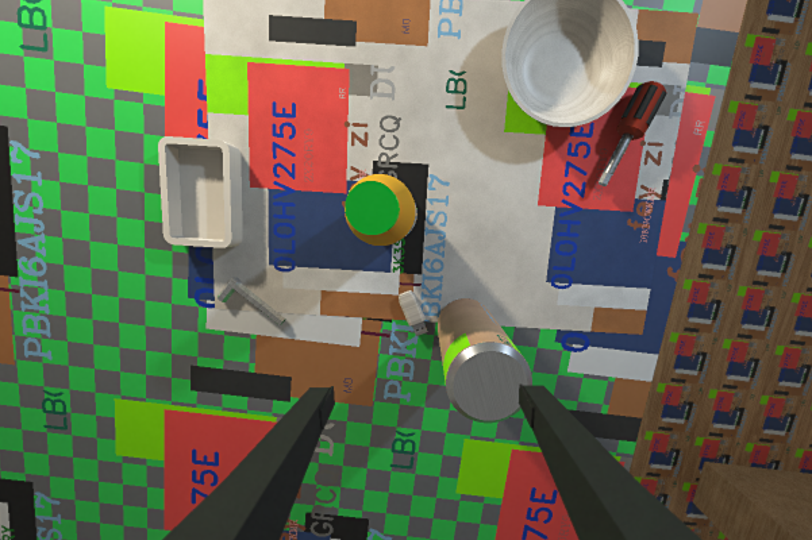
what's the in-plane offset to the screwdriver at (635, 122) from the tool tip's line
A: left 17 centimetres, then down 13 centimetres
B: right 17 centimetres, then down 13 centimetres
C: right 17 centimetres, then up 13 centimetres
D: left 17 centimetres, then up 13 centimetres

C

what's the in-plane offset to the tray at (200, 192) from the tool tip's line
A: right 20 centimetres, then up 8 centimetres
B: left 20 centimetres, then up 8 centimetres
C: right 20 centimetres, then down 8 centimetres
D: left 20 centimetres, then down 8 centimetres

B

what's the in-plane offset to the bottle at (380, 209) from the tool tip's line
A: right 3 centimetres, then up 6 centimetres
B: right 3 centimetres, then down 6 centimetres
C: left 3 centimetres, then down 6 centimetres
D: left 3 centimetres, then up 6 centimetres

D

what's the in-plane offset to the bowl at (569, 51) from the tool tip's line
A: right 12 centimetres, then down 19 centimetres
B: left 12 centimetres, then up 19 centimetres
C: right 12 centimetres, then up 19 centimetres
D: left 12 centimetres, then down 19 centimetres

C

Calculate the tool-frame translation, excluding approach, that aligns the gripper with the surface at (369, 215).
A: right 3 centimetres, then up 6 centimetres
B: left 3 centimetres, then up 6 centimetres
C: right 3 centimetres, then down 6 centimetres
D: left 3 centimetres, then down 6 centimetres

B

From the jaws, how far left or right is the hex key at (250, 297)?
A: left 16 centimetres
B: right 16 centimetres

A

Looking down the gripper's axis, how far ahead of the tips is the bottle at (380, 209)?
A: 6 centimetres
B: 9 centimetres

B

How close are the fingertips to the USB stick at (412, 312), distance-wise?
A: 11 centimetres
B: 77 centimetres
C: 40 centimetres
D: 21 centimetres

D

